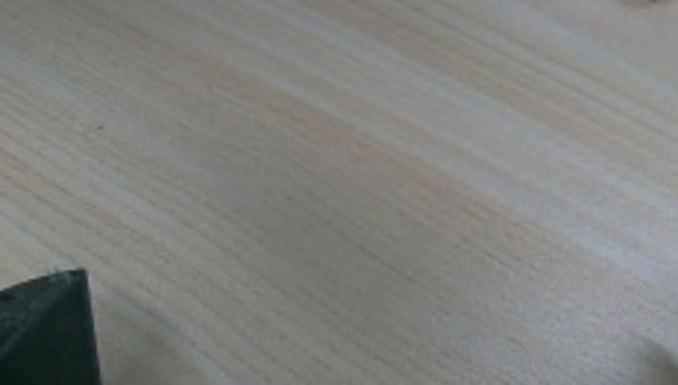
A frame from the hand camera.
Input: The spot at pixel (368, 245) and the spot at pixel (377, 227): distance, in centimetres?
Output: Estimated: 0.4 centimetres.
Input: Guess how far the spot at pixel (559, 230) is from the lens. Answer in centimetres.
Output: The spot at pixel (559, 230) sits about 11.0 centimetres away.
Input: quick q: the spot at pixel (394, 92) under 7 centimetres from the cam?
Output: nope
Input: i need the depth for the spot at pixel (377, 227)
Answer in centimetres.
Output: Estimated at 11.0 centimetres.
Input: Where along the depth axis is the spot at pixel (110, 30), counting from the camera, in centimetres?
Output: The spot at pixel (110, 30) sits about 13.6 centimetres away.
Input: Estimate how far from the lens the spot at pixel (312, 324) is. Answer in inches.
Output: Roughly 4.0 inches.
